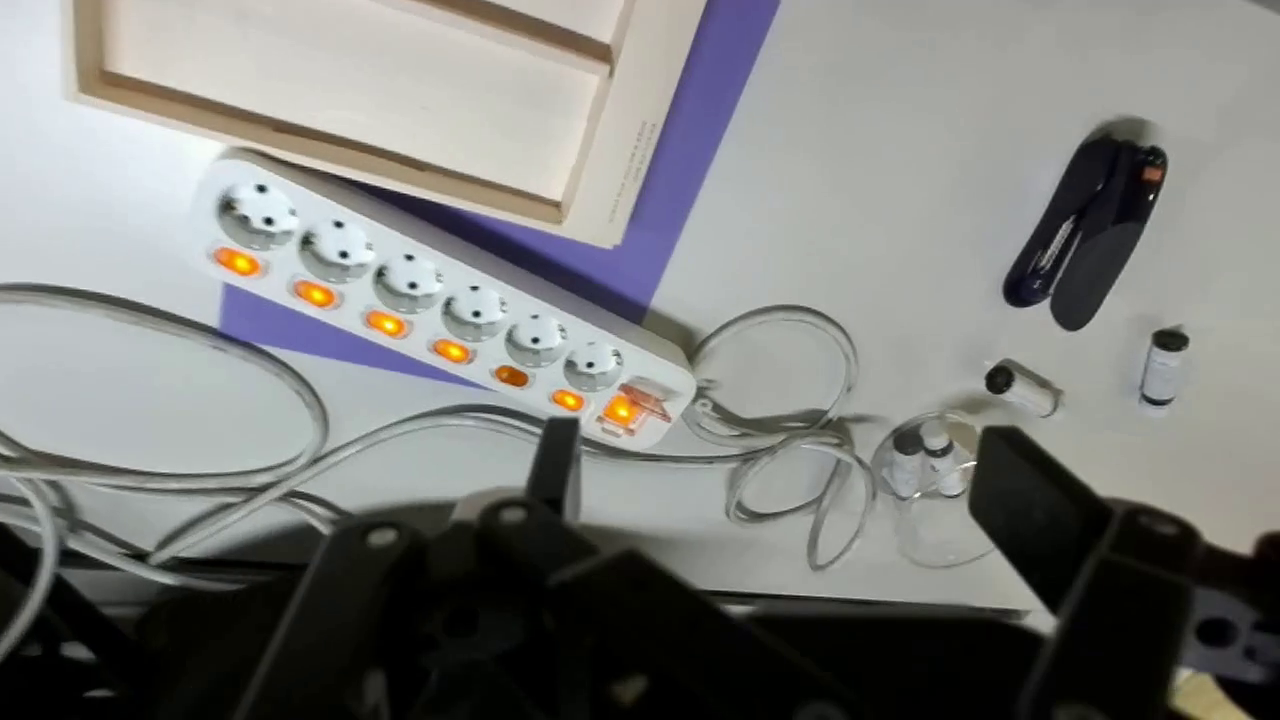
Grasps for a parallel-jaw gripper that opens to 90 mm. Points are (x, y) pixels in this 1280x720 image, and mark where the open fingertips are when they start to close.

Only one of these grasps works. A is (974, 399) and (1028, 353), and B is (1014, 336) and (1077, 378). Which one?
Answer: A

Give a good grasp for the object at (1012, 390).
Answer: [[1001, 404], [1037, 365]]

